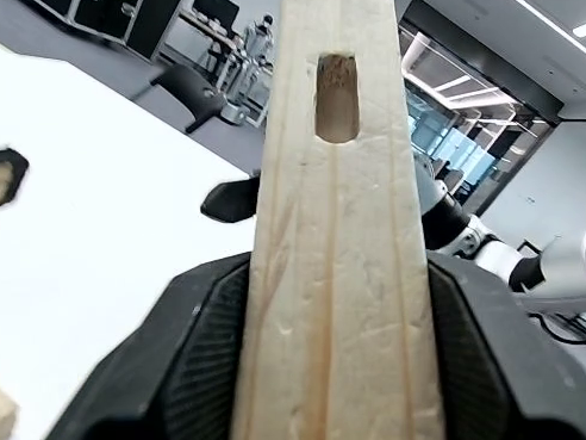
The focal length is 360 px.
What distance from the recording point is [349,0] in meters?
0.120

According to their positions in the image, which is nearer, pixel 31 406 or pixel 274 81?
pixel 274 81

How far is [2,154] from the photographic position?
0.204 meters

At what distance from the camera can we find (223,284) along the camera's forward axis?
0.072m

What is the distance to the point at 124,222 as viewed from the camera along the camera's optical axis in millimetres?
402

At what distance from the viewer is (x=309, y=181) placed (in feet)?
0.296

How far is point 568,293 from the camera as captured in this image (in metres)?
0.273

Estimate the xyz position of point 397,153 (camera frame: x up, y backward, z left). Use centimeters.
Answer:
(1.7, -9.1, -2.7)

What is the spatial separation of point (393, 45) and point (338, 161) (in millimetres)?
44

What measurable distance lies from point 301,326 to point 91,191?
0.415 meters

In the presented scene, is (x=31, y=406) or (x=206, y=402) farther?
(x=31, y=406)

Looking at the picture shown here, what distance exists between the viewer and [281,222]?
3.36 inches

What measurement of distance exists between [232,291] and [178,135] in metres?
0.675

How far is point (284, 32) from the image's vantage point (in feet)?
0.370

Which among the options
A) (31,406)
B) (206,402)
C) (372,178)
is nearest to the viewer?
(206,402)

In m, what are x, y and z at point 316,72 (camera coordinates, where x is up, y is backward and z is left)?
(0.043, -0.106, -0.007)

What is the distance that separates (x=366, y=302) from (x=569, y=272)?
0.293m

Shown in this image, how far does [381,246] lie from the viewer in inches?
3.15

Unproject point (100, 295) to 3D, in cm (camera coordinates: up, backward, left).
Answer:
(-6.1, -30.6, 15.3)

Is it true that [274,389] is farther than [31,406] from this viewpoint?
No

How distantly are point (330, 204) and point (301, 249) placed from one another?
1.4 centimetres

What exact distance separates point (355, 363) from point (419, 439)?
17mm

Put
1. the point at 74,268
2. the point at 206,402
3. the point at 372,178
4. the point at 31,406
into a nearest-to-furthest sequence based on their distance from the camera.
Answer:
the point at 206,402, the point at 372,178, the point at 31,406, the point at 74,268
